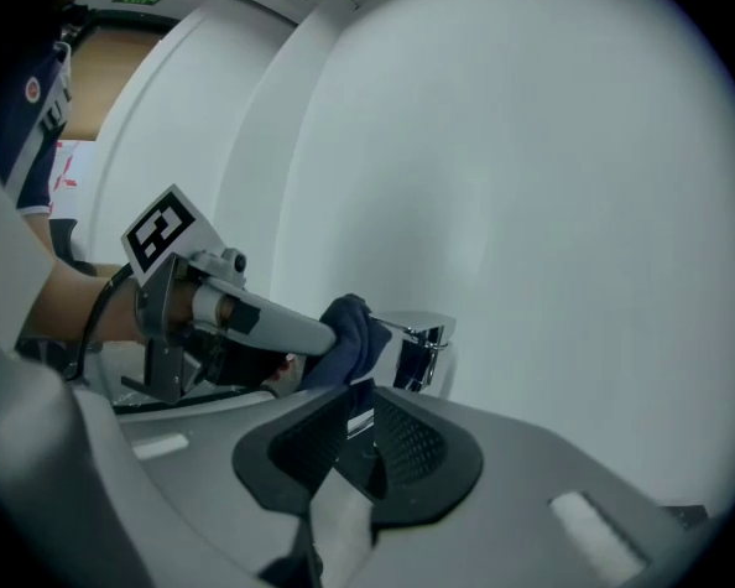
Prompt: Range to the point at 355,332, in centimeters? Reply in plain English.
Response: The point at 355,332 sits 13.8 cm from the camera.

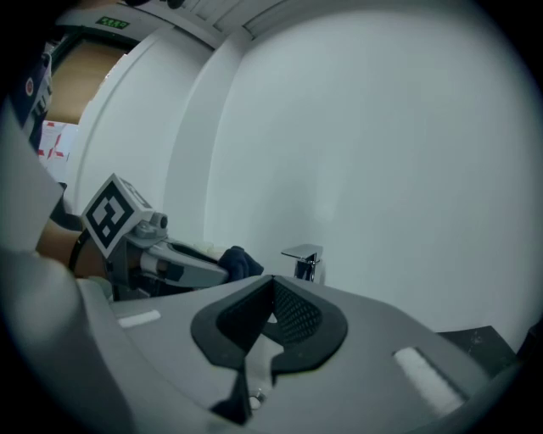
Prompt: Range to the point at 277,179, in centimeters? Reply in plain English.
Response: The point at 277,179 sits 35.4 cm from the camera.

